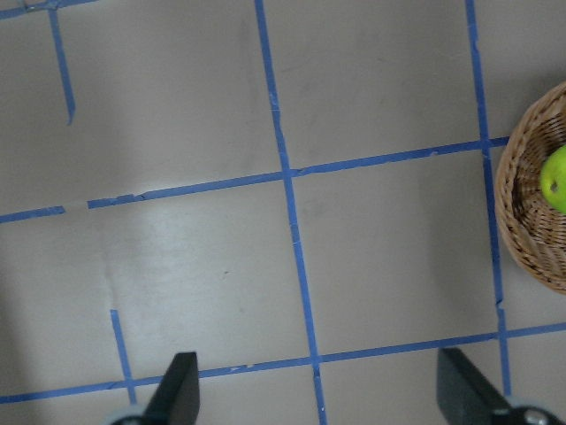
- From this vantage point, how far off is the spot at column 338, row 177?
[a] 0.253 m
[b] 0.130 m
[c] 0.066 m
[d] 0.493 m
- d
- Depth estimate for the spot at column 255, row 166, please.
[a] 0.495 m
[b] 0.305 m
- a
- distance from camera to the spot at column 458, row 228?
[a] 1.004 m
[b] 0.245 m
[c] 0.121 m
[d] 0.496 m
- d
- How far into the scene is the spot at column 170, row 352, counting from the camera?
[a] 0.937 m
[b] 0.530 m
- b
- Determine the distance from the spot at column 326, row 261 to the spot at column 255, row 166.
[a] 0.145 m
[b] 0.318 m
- a
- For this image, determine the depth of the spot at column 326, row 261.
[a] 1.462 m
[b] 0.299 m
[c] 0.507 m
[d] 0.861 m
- c
